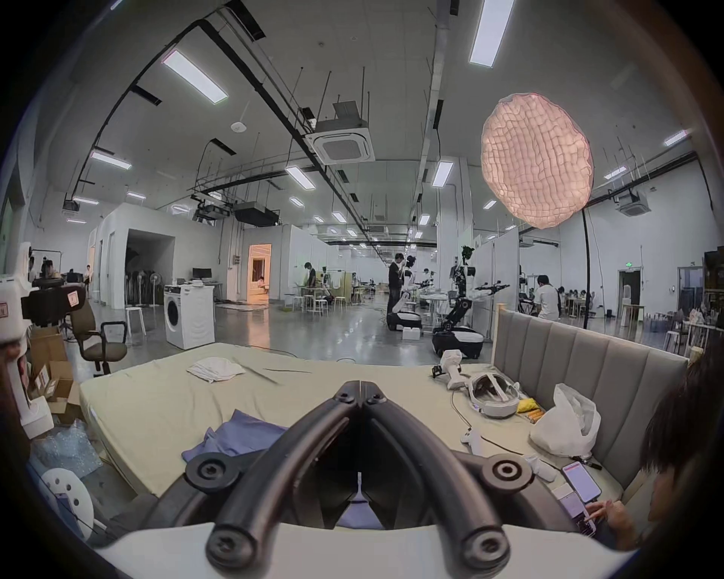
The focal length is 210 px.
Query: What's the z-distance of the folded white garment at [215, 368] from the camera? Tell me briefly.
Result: About 0.88 metres.
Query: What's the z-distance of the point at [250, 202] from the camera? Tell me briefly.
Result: About 6.12 metres.
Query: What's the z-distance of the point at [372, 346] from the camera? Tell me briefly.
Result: About 3.27 metres.
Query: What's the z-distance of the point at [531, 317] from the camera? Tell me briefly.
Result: About 0.80 metres.
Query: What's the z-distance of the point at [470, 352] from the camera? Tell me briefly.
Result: About 2.52 metres.
